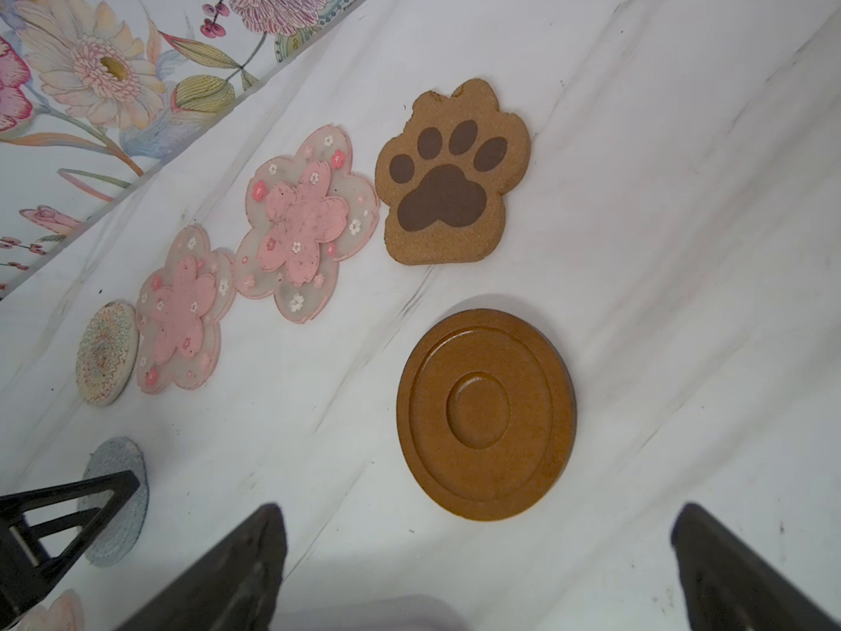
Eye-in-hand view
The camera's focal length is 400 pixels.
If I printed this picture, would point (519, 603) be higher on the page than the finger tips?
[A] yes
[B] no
B
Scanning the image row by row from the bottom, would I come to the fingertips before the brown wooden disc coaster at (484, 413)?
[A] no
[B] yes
B
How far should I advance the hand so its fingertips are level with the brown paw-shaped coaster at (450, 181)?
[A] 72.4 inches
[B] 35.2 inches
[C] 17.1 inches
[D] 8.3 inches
D
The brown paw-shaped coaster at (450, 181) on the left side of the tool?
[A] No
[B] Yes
B
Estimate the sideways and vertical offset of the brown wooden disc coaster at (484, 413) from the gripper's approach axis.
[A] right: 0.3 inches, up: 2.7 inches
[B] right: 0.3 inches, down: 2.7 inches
B
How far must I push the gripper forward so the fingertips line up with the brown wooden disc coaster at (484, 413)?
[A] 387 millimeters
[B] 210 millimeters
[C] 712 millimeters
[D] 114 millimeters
D
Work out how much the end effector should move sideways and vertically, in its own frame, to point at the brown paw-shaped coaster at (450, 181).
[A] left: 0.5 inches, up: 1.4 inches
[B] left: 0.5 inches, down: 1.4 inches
A
